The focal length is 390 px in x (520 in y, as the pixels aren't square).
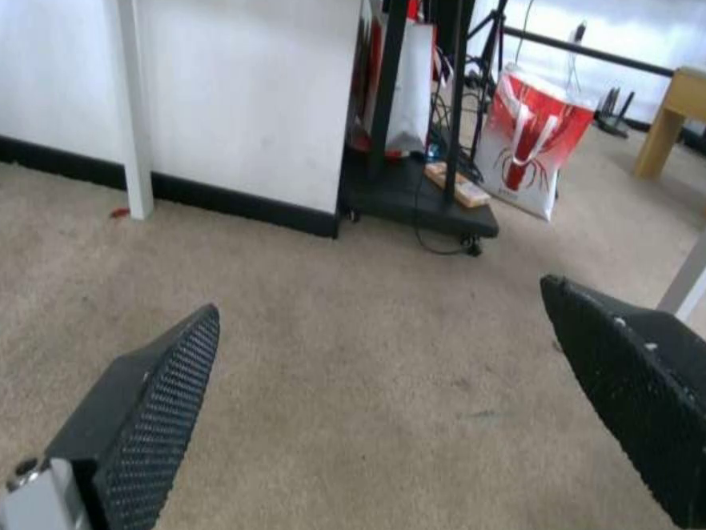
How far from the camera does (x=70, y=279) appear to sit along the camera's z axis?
2.225 ft

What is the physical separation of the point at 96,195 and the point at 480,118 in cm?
120.2

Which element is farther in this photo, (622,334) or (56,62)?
(56,62)

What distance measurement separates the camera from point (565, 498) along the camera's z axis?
568 mm

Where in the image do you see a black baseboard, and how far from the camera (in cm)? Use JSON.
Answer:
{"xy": [224, 204], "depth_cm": 91.3}

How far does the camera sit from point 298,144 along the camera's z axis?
0.859 m

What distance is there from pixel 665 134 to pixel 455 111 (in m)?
1.543

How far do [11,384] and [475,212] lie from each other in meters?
0.959

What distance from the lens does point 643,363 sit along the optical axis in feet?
0.264

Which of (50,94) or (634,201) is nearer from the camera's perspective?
(50,94)

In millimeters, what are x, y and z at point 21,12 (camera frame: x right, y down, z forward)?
(-671, -384, 771)

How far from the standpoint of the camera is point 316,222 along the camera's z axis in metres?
0.926

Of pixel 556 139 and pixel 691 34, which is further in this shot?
pixel 691 34

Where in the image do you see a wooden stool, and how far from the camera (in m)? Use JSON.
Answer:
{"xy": [681, 104], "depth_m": 1.728}

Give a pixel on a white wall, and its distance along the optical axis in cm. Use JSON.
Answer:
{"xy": [241, 81], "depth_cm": 81.0}

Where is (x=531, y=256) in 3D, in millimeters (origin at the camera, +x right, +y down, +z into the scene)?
(497, -17, 1094)

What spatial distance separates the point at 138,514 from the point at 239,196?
2.859 ft

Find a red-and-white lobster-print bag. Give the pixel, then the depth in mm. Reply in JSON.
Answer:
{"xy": [533, 150], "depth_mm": 1224}

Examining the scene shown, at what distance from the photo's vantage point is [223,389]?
0.580 m

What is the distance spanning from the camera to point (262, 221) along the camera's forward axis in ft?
3.047

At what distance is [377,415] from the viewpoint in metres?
0.604

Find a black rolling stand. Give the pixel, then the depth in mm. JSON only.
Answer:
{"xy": [417, 209], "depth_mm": 976}
